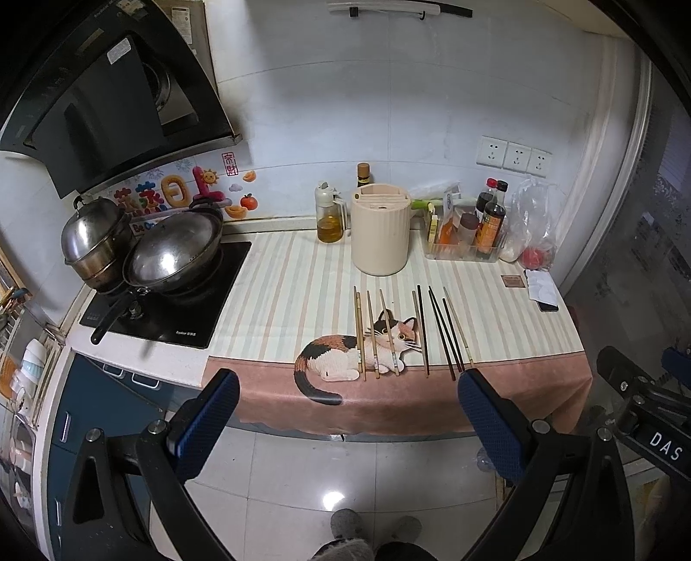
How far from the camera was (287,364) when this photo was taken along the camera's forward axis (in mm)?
486

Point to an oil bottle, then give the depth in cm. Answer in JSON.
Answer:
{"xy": [330, 213], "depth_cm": 65.8}

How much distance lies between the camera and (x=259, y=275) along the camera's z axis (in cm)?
65.7

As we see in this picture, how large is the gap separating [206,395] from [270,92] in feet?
2.083

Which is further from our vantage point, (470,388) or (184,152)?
(184,152)

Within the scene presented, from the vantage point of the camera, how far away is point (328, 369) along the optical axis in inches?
18.69

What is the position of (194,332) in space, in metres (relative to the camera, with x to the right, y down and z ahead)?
(-0.349, 0.092, 0.530)

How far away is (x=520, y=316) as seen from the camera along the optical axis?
521 mm

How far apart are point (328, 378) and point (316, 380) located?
0.023m

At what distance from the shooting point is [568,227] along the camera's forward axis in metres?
0.534

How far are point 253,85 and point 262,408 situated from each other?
71.0cm

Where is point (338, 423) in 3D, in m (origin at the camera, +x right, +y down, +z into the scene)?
(-0.016, 0.269, 0.495)

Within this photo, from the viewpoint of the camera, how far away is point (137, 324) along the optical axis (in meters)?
0.540

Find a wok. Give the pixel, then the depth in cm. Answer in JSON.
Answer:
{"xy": [174, 253], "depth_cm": 49.3}

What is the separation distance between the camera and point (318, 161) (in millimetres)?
611

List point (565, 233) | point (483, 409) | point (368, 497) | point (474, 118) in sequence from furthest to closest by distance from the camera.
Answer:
point (368, 497) → point (565, 233) → point (474, 118) → point (483, 409)

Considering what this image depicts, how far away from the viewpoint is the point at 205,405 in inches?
3.14

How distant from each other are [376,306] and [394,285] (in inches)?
3.02

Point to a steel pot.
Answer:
(93,241)

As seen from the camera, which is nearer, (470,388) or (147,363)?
(470,388)

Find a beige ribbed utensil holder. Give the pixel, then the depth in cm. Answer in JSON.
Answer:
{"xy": [379, 235], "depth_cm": 53.7}
